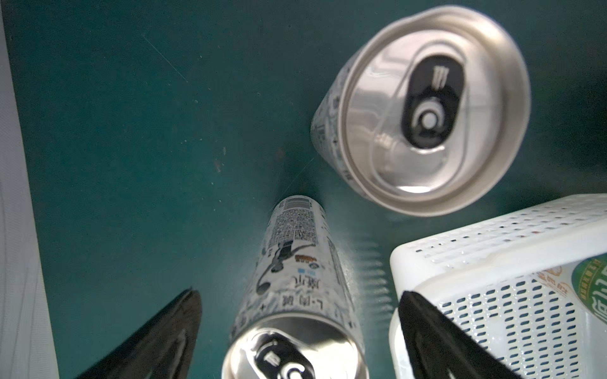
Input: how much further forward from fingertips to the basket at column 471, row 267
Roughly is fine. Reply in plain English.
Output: That'd be 2 cm.
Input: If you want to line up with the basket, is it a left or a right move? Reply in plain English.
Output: That's right.
